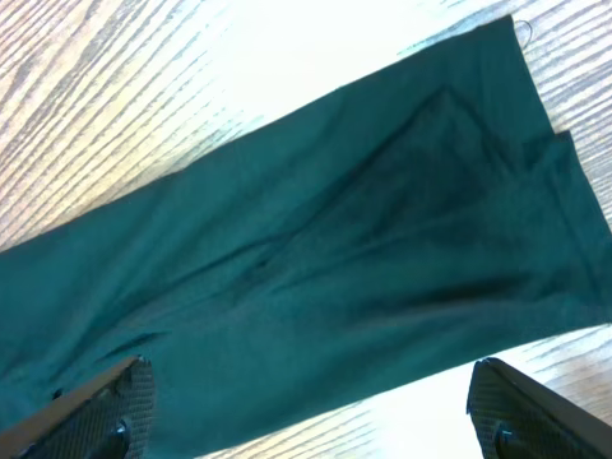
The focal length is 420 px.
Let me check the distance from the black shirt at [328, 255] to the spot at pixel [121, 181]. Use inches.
6.1 inches
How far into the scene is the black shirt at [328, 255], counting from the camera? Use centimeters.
27.8 centimeters
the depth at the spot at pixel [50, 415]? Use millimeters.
65 millimeters
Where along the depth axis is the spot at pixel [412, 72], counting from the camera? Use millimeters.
235 millimeters
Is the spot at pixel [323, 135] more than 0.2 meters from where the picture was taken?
Yes
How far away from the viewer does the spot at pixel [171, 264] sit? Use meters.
0.299 meters
